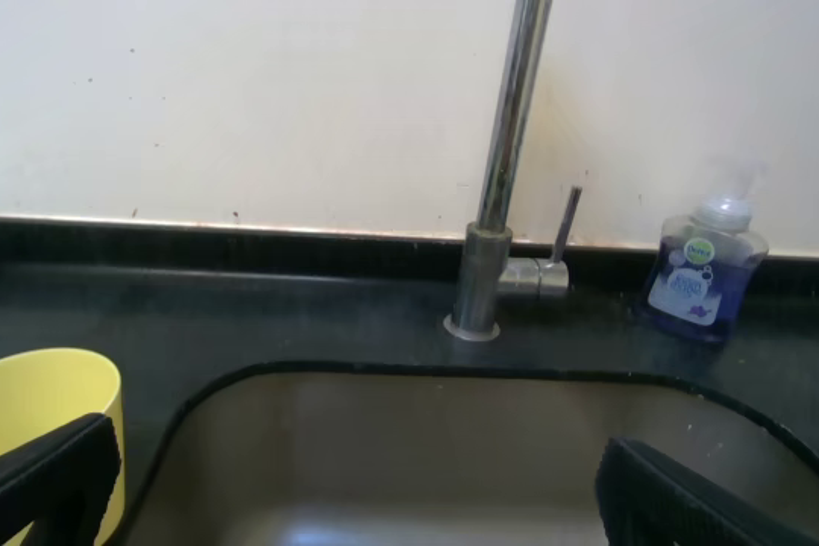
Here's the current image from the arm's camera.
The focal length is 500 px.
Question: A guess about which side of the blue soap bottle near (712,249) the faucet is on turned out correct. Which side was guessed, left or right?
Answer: Left.

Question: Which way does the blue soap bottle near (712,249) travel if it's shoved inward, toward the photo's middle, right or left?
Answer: Left.

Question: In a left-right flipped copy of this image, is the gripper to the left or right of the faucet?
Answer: Right.

